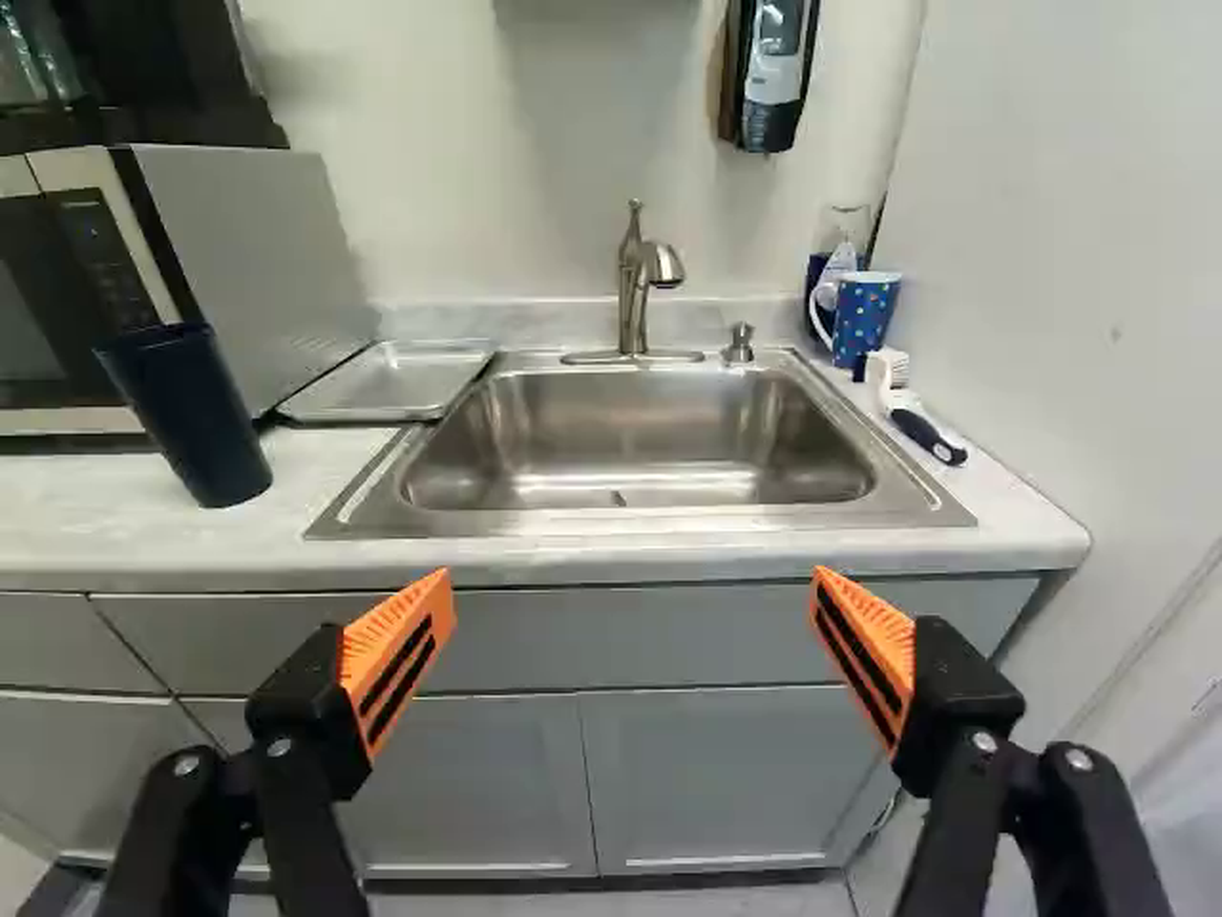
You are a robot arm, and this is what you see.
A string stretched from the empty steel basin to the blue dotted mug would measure 17.3 inches.
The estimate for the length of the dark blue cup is 7.4 inches.
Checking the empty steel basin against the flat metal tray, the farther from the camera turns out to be the empty steel basin.
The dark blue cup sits 16.4 inches from the camera.
